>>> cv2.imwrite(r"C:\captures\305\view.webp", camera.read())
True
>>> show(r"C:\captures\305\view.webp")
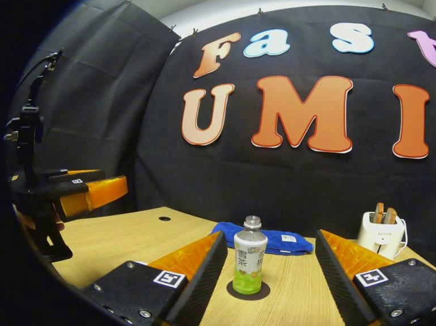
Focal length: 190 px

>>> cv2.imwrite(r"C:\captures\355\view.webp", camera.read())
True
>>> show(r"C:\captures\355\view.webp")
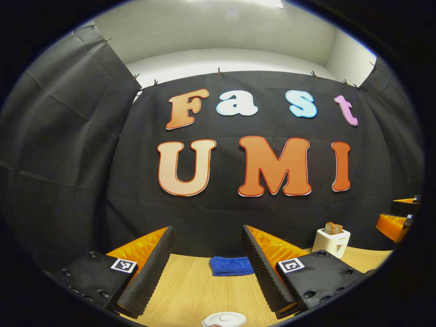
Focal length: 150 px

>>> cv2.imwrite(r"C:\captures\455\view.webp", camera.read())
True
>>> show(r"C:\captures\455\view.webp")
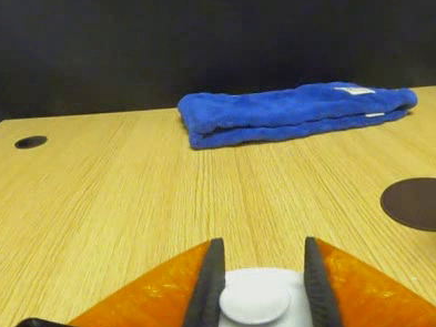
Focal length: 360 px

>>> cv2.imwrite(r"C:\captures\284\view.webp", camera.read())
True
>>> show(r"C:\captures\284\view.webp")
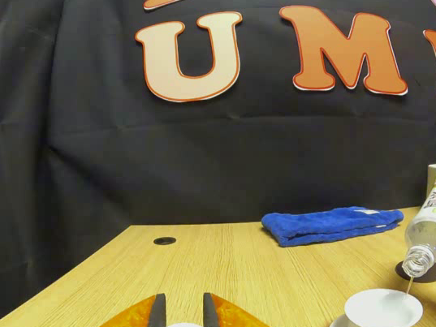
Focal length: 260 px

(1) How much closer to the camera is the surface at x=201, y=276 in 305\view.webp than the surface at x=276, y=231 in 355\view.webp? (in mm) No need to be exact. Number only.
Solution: 522
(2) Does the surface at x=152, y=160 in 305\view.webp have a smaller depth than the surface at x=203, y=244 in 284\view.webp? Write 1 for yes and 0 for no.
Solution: 0
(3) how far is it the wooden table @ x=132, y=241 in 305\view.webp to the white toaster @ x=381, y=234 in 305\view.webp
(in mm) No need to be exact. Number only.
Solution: 682
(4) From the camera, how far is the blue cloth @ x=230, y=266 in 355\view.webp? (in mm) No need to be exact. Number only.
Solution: 485
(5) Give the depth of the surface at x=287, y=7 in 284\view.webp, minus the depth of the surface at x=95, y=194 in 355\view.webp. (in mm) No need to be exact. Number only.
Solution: 93
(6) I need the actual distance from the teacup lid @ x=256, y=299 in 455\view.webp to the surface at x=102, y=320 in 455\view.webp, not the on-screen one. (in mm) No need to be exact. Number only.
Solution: 56
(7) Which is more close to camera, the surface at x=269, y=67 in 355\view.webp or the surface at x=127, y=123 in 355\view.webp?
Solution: surface at x=127, y=123 in 355\view.webp
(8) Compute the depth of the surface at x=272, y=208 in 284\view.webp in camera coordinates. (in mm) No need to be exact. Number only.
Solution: 738
